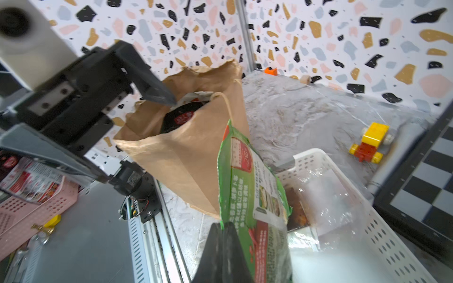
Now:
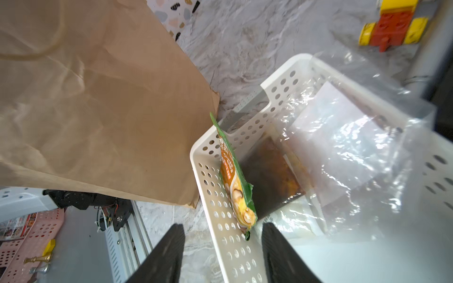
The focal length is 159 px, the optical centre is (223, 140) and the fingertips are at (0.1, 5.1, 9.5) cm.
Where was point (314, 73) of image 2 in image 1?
[324, 161]
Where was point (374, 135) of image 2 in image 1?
[349, 203]
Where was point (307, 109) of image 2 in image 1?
[317, 179]
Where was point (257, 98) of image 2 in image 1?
[289, 162]
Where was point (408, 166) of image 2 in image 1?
[362, 222]
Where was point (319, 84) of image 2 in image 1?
[326, 168]
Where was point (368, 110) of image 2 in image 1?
[348, 190]
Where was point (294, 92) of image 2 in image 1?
[310, 166]
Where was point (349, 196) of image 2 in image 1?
[333, 232]
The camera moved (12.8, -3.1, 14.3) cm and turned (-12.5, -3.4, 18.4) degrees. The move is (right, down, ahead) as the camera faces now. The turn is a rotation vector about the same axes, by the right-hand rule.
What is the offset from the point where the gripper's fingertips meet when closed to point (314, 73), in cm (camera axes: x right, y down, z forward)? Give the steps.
In image 1: (324, 161)
Lens distortion: small
Corrected for the turn = (324, 161) rotated by (12.5, 3.4, -18.4) degrees = (336, 90)
Disparity in x = 336 - 314 = 22 px
Pixels from centre = 336 - 223 = 113 px
Depth = (focal length * move right - pixels from centre * move ahead) / disparity = (159 * 12.8 - 113 * 14.3) / 22 = (2035.2 - 1615.9) / 22 = 419.3 / 22 = 19.1 cm
Right of the camera: about 11.1 cm
Down from the camera: about -7.6 cm
From the fingertips = (right, down, depth) - fingertips = (11.1, -7.6, 19.1) - (0.1, 5.1, 9.5) = (11.0, -12.7, 9.6) cm
Would the fingertips close on that exact spot? no
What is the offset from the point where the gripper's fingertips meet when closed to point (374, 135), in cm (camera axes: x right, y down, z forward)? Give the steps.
In image 1: (349, 203)
Lens distortion: small, but non-square pixels can throw off triangulation
Estimated depth: about 13.3 cm
Right of the camera = (x - centre x) * depth / focal length = (374 - 223) * 13.3 / 159 = 12.6 cm
Down from the camera = (y - centre y) * depth / focal length = (135 - 140) * 13.3 / 159 = -0.4 cm
From the fingertips = (right, down, depth) - fingertips = (12.6, -0.4, 13.3) - (0.1, 5.1, 9.5) = (12.5, -5.5, 3.8) cm
Would the fingertips close on that exact spot? no
